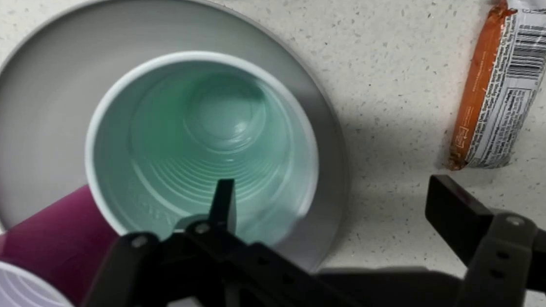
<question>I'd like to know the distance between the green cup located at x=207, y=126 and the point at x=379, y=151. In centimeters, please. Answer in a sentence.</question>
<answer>The actual distance between the green cup located at x=207, y=126 and the point at x=379, y=151 is close to 13.0 centimeters.</answer>
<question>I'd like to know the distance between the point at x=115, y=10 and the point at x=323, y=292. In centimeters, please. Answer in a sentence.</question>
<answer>The actual distance between the point at x=115, y=10 and the point at x=323, y=292 is close to 21.8 centimeters.</answer>
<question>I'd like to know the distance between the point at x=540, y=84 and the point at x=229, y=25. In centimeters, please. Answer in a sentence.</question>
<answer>The actual distance between the point at x=540, y=84 and the point at x=229, y=25 is close to 22.2 centimeters.</answer>
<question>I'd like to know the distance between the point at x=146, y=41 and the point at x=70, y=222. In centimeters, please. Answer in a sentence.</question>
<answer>The actual distance between the point at x=146, y=41 and the point at x=70, y=222 is close to 12.3 centimeters.</answer>
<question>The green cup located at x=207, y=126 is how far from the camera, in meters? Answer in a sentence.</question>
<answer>In camera coordinates, the green cup located at x=207, y=126 has a depth of 0.239 meters.</answer>
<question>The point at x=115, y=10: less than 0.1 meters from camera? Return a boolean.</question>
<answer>false</answer>
